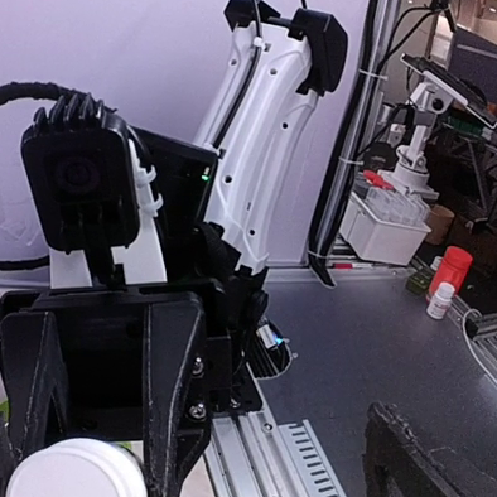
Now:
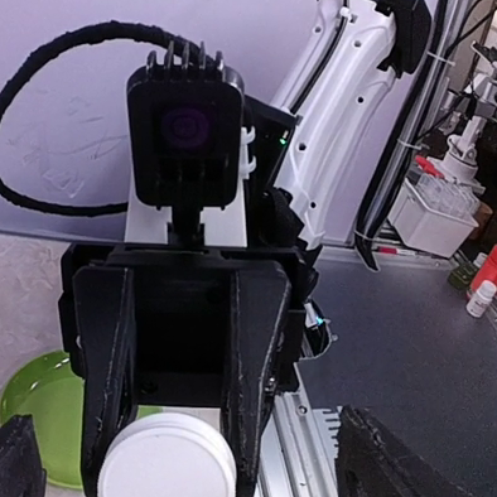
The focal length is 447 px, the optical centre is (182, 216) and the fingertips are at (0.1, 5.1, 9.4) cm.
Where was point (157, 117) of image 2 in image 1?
[50, 168]
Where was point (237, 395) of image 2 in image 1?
[148, 420]
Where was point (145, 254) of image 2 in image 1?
[68, 297]
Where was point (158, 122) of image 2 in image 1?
[52, 173]
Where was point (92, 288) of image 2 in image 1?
[16, 333]
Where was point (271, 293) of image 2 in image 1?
[183, 321]
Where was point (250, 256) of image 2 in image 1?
[167, 290]
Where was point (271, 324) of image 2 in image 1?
[182, 351]
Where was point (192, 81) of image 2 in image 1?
[75, 131]
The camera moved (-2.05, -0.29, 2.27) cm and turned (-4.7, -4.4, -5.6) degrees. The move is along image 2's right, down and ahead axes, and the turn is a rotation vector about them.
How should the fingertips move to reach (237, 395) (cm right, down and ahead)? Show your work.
Match in image 1: (148, 420)
Lens distortion: too large to triangulate
Depth by eye ≈ 11.6 cm
Right of the camera ≈ 1.5 cm
Down from the camera ≈ 4.9 cm
From the fingertips = (right, down, depth) − fingertips = (1.5, 4.9, 11.6) − (0.1, 5.1, 9.4) = (1.4, -0.2, 2.2) cm
Between the fingers? no
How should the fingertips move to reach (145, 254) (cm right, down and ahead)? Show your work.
Match in image 1: (68, 297)
Lens distortion: too large to triangulate
Depth by eye ≈ 17.0 cm
Right of the camera = (x − centre x) × depth / focal length = (145 − 182) × 17.0 / 447 = -1.4 cm
Down from the camera = (y − centre y) × depth / focal length = (254 − 216) × 17.0 / 447 = 1.4 cm
From the fingertips = (right, down, depth) − fingertips = (-1.4, 1.4, 17.0) − (0.1, 5.1, 9.4) = (-1.5, -3.7, 7.6) cm
Between the fingers? no
